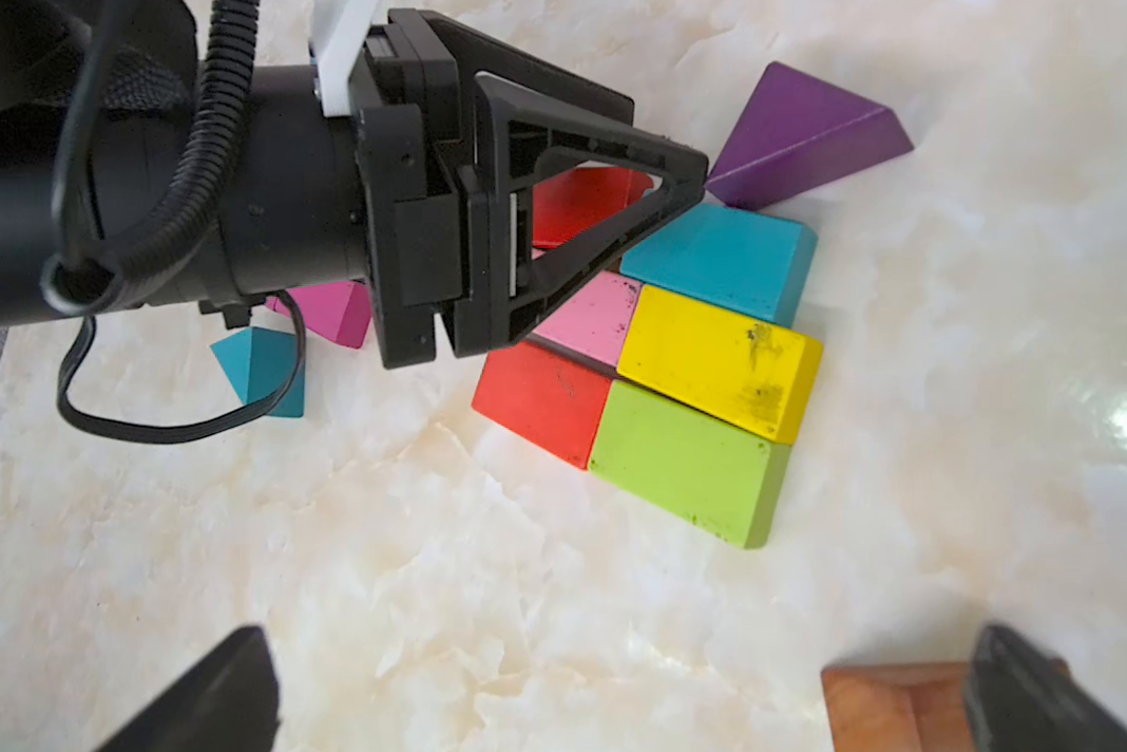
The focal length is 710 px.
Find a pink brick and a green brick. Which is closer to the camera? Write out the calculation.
Pink brick: at (589, 327), depth: about 25.0 cm
Green brick: at (673, 454), depth: about 22.2 cm
Comparison: 22.2 < 25.0
Closer: green brick
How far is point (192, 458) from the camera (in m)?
0.410
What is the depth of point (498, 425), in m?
0.264
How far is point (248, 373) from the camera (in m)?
0.340
